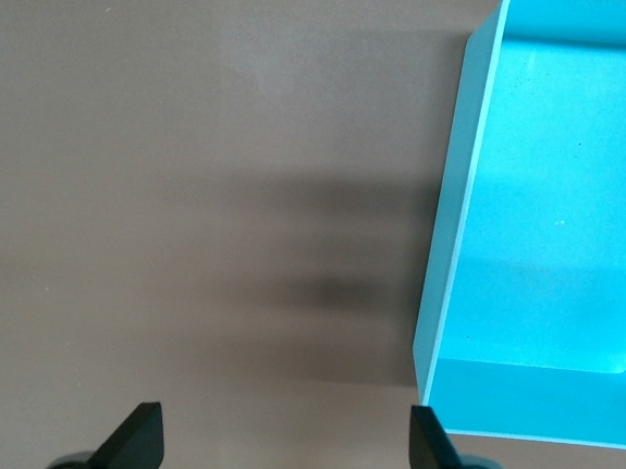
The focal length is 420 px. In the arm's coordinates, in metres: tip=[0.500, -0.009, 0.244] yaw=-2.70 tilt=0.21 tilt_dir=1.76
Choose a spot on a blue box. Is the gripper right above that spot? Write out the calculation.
Blue box: pixel (539, 337)
Where the gripper would land: (317, 244)
Gap right in the picture ≈ 0.222 m
Gap up in the picture ≈ -0.096 m
Picture right, in the arm's axes = (cos(yaw), sin(yaw)) = (cos(-2.70), sin(-2.70)) = (-0.904, -0.427)
Picture up, in the arm's axes = (-sin(yaw), cos(yaw)) = (0.427, -0.904)
Move = gap right * picture right + gap up * picture up = 0.222 * (-0.904, -0.427) + (-0.096) * (0.427, -0.904) = (-0.242, -0.008) m
New position = tip + move = (0.500, -0.009) + (-0.242, -0.008) = (0.258, -0.017) m
Distance to move = sqrt((-0.242)^2 + (-0.008)^2) = 0.242 m
Lined up (within 0.02 m)? 0.242 >= 0.02, so no
